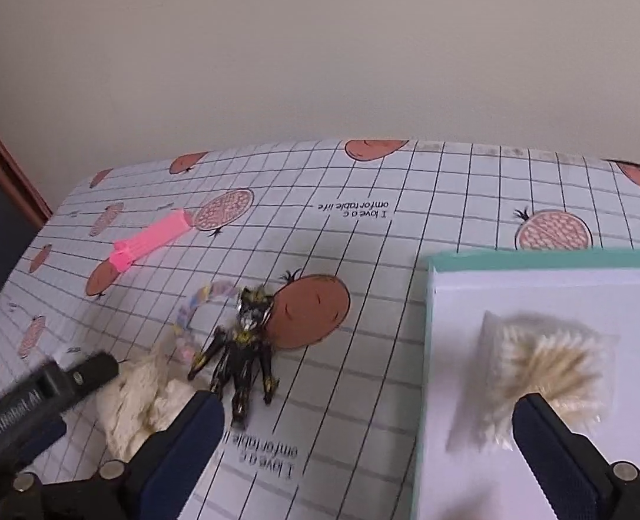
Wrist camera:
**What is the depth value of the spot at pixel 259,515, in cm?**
I'd say 17.8 centimeters.

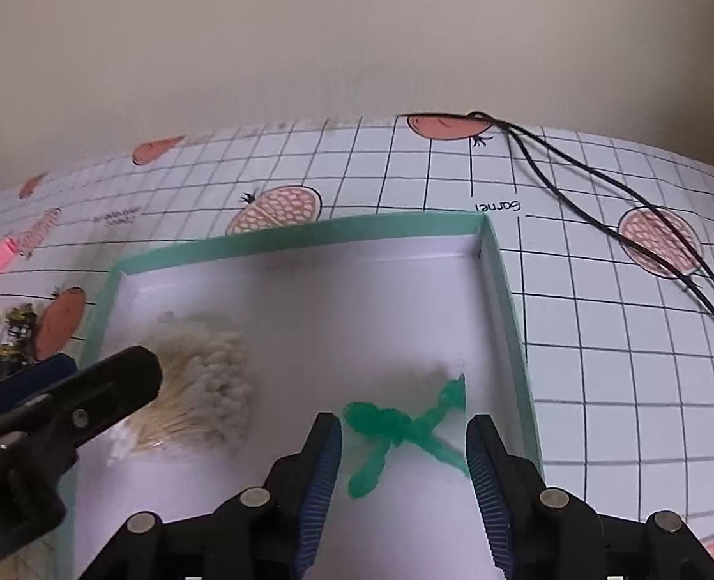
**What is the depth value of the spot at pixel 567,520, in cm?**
I'd say 6.0 centimeters.

